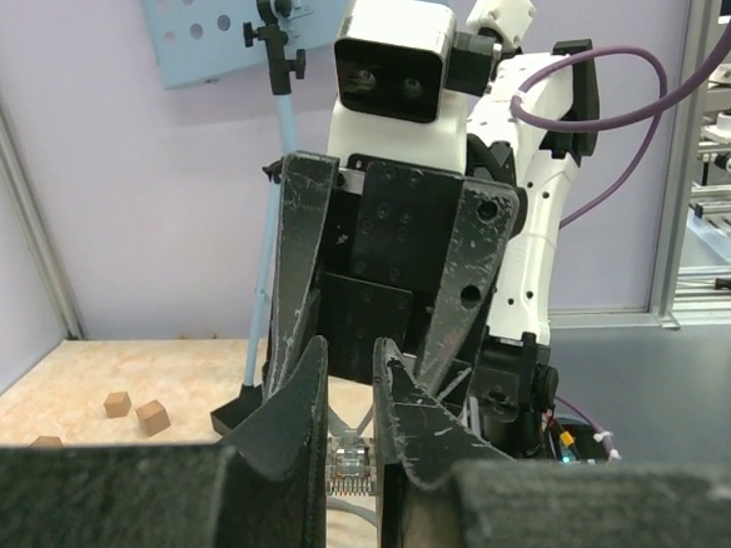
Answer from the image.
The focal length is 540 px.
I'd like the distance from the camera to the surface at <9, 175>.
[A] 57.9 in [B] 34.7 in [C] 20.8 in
[B]
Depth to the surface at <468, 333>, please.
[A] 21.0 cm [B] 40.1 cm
[A]
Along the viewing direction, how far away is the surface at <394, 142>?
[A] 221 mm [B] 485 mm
[A]
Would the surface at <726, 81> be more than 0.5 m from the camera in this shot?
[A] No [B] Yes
[B]
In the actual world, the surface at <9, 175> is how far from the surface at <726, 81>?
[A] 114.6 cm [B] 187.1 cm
[A]
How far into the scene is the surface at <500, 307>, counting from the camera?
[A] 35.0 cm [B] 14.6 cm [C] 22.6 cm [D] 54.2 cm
[D]
